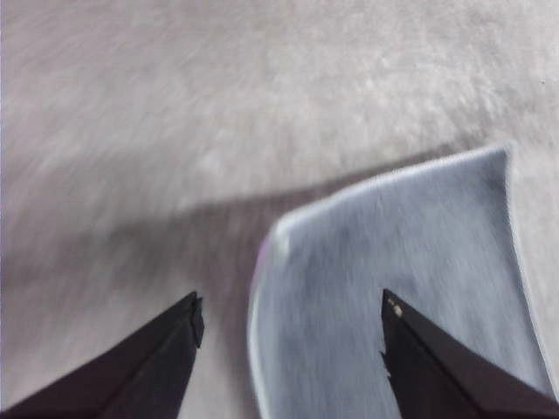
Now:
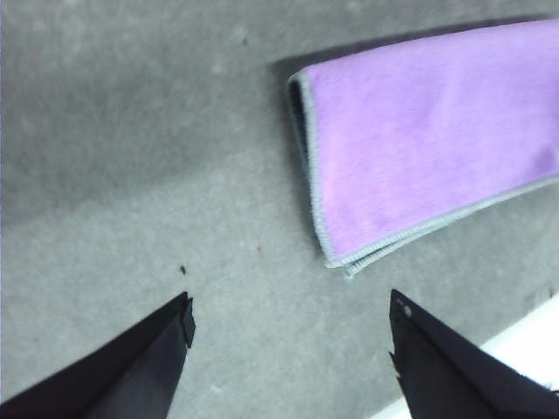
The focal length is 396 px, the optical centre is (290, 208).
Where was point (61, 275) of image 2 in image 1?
out of view
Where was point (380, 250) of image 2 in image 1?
out of view
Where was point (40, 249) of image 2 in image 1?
out of view
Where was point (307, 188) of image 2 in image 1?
out of view
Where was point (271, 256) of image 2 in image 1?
out of view
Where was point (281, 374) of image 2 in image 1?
out of view
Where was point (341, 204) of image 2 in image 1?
out of view
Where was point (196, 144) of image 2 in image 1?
out of view
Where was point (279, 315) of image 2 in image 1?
out of view
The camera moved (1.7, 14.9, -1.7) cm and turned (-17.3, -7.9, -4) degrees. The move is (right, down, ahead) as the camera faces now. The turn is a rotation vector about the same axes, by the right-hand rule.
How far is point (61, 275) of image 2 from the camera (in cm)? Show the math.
Match in image 1: out of view, so can't triangulate
Depth by eye ≈ 18.9 cm
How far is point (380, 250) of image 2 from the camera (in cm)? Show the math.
Match in image 1: out of view, so can't triangulate
Depth by eye ≈ 25.8 cm
